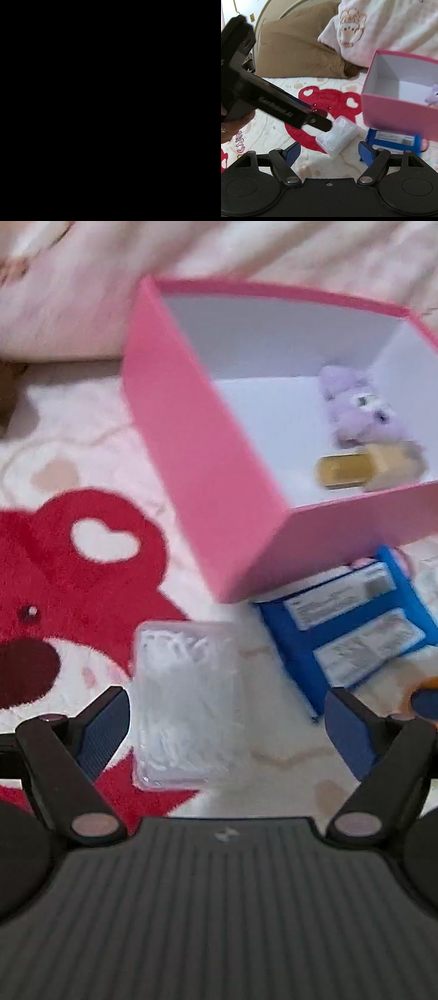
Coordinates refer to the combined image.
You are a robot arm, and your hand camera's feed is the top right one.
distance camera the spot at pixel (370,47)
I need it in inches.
13.6 inches
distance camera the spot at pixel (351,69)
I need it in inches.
17.4 inches
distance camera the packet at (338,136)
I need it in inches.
10.3 inches
